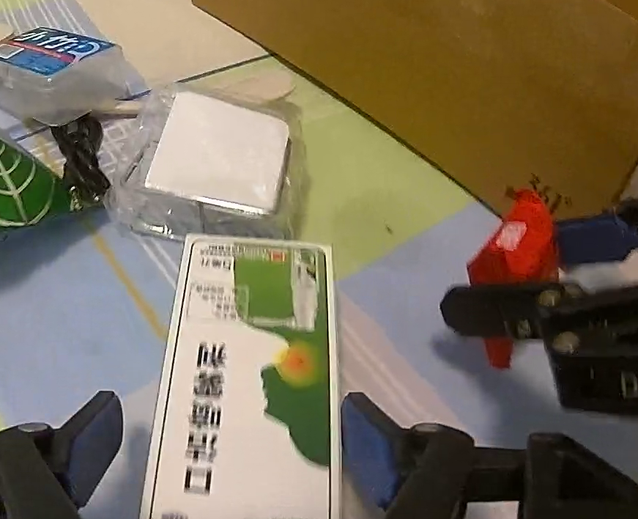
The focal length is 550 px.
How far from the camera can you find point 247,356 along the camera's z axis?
0.168 metres

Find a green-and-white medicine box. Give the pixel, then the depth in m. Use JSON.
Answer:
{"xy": [251, 382], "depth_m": 0.163}

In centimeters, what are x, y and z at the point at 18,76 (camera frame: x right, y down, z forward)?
(-15.4, -9.8, 24.4)

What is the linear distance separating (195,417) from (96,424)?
0.041m

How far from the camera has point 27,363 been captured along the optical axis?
0.601 feet

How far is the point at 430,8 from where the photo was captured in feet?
0.805

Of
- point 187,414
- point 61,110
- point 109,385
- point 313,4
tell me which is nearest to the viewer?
point 187,414

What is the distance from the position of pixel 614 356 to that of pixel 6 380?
7.74 inches

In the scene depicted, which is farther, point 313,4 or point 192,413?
point 313,4

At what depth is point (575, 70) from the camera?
208 millimetres

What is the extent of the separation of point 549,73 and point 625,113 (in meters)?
0.039

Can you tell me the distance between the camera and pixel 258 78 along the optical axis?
0.334 metres

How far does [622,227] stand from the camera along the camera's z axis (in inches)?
7.13

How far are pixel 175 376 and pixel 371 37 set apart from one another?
0.698 ft

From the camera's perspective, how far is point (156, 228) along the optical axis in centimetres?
23.2

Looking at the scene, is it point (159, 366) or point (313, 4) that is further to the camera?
point (313, 4)

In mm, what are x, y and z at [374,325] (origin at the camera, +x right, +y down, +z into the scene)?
(23, 27, 224)

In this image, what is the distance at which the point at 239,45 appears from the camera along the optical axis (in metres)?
0.358
